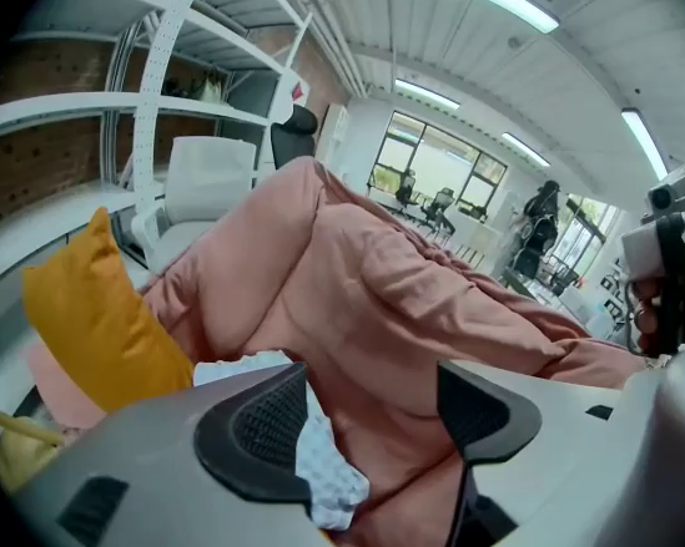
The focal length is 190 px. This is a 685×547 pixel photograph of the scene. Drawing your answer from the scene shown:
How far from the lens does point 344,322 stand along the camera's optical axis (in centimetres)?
24.2

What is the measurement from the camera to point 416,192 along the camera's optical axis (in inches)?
177.24

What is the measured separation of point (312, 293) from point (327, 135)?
4248mm

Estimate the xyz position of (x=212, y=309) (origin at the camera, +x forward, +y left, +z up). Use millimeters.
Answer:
(297, 224, -61)

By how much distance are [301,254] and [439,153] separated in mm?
5347

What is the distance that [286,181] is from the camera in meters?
0.309

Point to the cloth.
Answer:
(325,482)

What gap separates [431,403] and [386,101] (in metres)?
5.628

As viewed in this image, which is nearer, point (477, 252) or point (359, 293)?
point (359, 293)

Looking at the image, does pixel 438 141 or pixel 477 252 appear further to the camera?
pixel 438 141

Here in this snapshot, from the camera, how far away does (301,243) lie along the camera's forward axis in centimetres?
30.5

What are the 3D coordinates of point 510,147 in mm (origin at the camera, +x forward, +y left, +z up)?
(3120, -4183, 3292)

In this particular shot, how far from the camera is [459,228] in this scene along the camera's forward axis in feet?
9.185

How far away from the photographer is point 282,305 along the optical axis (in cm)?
32.3

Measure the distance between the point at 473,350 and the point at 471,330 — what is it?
0.071ft

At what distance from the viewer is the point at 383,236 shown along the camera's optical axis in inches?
9.60

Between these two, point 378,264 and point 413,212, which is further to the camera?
point 413,212

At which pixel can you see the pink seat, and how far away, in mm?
(378, 289), 218 mm

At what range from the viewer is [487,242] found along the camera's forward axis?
8.840ft
